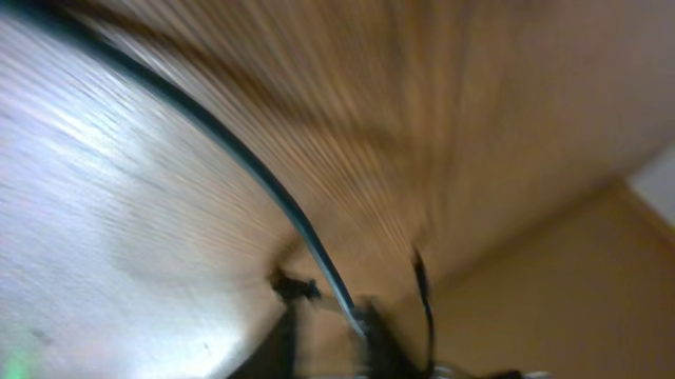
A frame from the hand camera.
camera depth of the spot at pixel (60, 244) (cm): 9.1
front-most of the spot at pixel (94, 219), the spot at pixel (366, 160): spot at pixel (94, 219)
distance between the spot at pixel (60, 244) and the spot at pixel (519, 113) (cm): 17.7
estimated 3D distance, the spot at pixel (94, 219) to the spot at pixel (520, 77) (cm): 14.7
